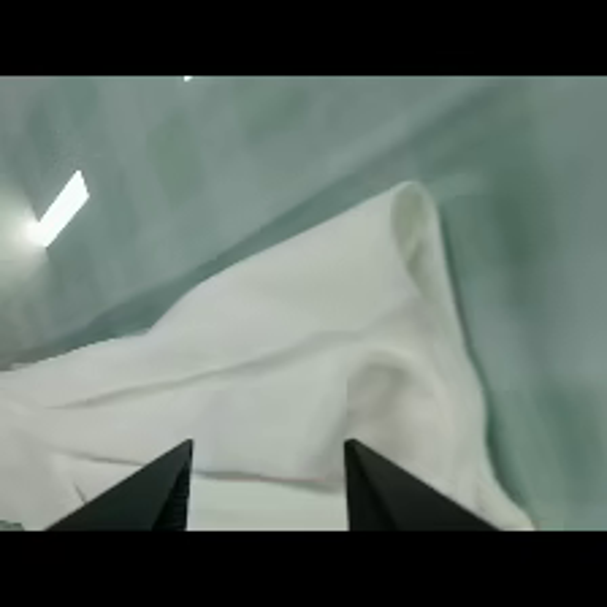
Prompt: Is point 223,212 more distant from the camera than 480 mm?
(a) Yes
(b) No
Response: (b)

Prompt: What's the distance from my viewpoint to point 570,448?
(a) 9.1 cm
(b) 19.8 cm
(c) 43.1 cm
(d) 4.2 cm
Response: (b)

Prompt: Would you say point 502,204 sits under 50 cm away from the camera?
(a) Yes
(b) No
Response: (a)

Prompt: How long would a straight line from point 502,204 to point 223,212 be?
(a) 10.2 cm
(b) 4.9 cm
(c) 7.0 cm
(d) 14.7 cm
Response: (d)

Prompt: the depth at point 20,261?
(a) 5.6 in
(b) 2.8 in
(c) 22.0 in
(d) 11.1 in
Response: (c)

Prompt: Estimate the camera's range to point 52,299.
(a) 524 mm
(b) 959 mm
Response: (a)

